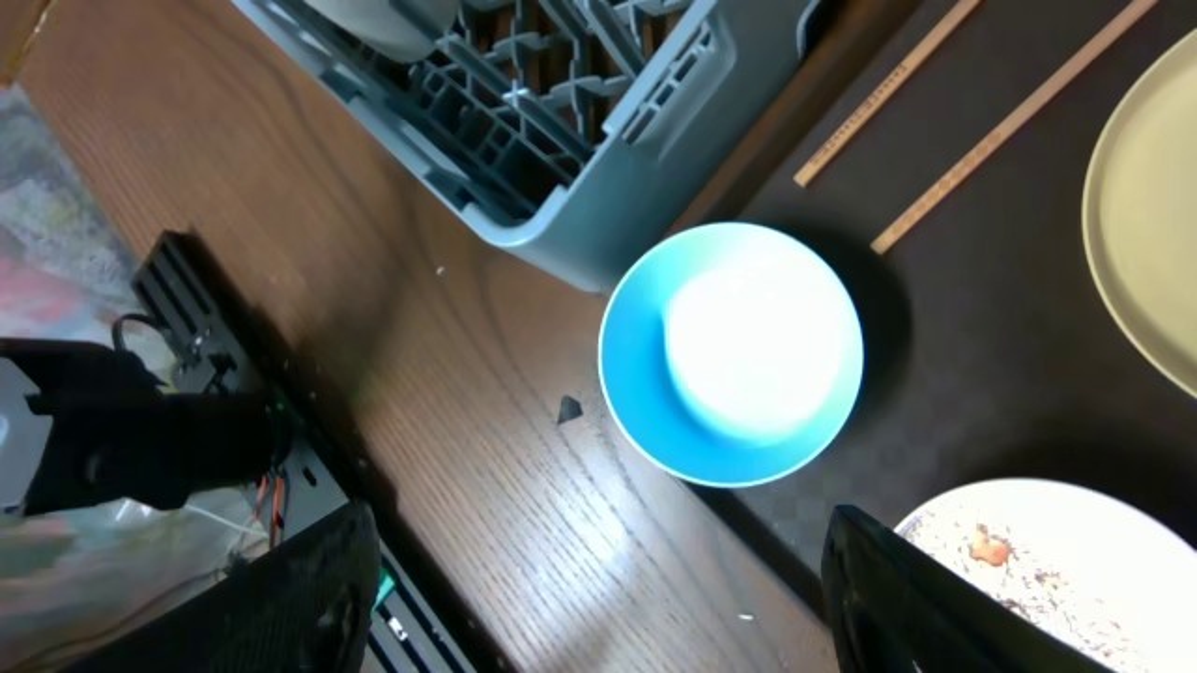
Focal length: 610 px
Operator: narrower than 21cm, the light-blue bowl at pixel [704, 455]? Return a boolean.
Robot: True
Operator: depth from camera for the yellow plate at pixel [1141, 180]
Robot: The depth is 25.4cm.
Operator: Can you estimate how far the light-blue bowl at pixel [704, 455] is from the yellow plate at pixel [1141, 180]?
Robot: Roughly 22.1cm.
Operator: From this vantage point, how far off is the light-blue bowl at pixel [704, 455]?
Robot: The camera is 29.6cm from the light-blue bowl at pixel [704, 455].
